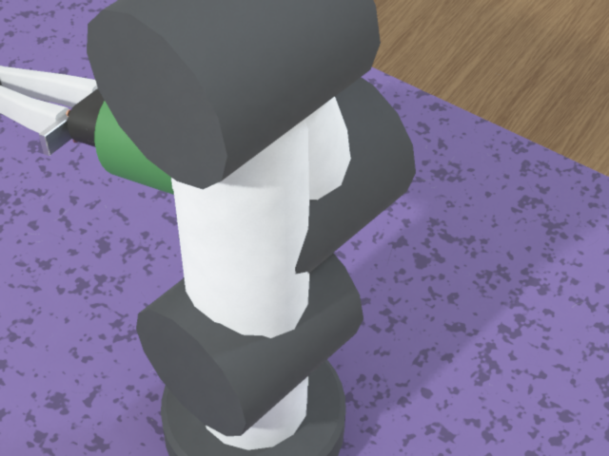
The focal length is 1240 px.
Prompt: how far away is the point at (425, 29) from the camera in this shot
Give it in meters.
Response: 2.132

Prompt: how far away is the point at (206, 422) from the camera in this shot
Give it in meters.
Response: 0.804

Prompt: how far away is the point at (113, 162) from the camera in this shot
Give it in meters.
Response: 0.806

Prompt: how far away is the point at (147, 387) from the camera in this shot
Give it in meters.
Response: 0.922

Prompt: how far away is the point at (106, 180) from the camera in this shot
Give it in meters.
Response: 1.052

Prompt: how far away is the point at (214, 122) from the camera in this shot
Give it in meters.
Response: 0.565

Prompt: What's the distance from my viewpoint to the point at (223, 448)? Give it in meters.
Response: 0.850

